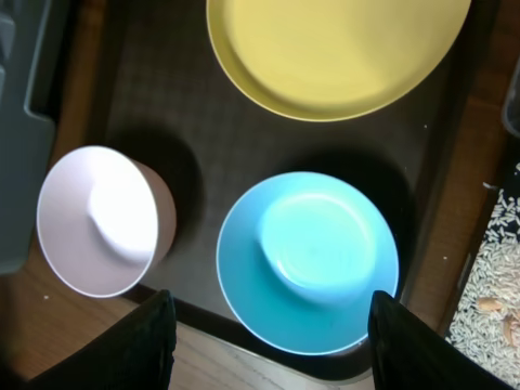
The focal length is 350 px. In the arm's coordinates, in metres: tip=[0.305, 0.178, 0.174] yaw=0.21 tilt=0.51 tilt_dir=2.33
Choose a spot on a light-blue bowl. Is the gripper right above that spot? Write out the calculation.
Light-blue bowl: pixel (308, 256)
Spot straight below the gripper: (334, 240)
Offset right in the picture ≈ -0.019 m
Offset up in the picture ≈ -0.013 m
Picture right, in the arm's axes = (cos(yaw), sin(yaw)) = (cos(0.21), sin(0.21)) = (0.978, 0.208)
Picture up, in the arm's axes = (-sin(yaw), cos(yaw)) = (-0.208, 0.978)
Move = offset right · picture right + offset up · picture up = -0.019 · (0.978, 0.208) + (-0.013) · (-0.208, 0.978) = (-0.016, -0.017) m
Goal = tip + move = (0.305, 0.178) + (-0.016, -0.017) = (0.289, 0.161) m
Length of the move = √((-0.016)² + (-0.017)²) = 0.023 m
Lined up (within 0.02 m)? 0.023 ≥ 0.02, so no
